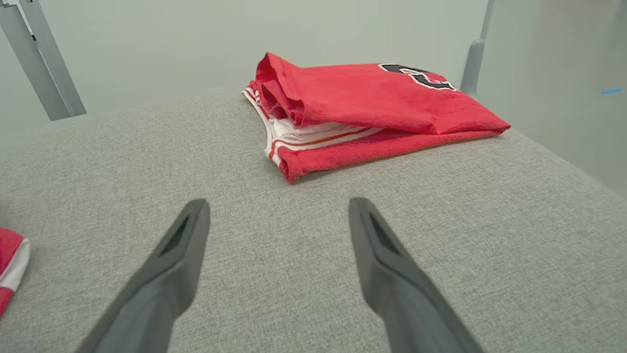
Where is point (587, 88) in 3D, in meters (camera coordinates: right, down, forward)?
(1.029, -0.330, 1.446)

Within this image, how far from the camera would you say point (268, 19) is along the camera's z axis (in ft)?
2.36

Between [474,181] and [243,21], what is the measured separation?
583 millimetres

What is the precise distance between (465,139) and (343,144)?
0.383 feet

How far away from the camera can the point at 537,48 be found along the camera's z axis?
1.85 m

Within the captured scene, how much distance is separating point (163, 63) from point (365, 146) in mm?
555

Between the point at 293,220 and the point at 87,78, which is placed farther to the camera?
the point at 87,78

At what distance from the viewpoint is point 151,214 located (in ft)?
0.81

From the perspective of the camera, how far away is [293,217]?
247mm

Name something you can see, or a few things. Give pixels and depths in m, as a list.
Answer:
- shiny grey floor (609,68): 1.637 m
- slanted grey metal post (23,16): 0.555 m

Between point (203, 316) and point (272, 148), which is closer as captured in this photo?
point (203, 316)

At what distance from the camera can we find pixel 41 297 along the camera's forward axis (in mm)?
190

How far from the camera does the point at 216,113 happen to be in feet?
1.25

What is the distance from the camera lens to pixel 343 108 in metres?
0.29

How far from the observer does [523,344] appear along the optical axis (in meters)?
0.19

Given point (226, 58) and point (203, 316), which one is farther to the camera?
point (226, 58)

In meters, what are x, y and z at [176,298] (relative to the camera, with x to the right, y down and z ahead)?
(-0.031, 0.028, 0.078)

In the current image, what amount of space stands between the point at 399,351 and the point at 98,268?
20.5 centimetres
